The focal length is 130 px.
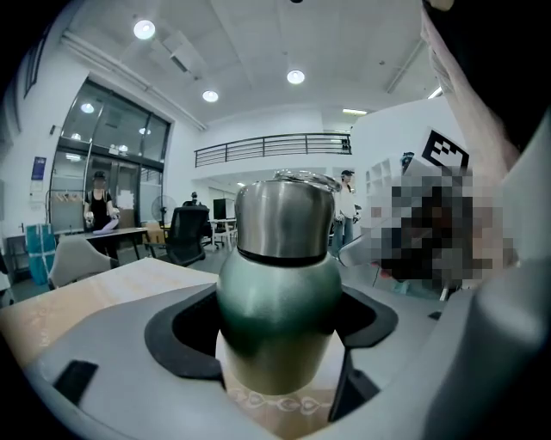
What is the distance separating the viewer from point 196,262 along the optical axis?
209.2 centimetres

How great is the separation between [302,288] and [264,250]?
35mm

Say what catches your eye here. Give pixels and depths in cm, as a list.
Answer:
- steel lid (284, 216): 7.9 cm

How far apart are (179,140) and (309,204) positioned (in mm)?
5903

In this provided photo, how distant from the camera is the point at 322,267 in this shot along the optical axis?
0.086 metres

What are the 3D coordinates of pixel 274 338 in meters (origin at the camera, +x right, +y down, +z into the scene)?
(-0.001, 0.083, 0.071)

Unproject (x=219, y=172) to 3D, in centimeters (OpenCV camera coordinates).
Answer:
(-208.1, -175.3, 439.7)

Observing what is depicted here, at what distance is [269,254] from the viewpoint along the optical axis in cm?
8.3

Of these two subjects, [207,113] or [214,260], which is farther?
[207,113]

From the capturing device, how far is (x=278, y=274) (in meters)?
0.079

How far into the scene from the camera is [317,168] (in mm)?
3974

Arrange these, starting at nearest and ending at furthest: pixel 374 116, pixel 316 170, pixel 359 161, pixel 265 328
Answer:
pixel 265 328 < pixel 374 116 < pixel 359 161 < pixel 316 170

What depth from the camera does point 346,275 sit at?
5.344ft

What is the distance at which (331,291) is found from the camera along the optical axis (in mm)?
83

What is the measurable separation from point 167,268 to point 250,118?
5.696 metres

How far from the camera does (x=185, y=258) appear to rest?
41.51 inches

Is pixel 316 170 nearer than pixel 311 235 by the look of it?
No

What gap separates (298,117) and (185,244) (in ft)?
17.049
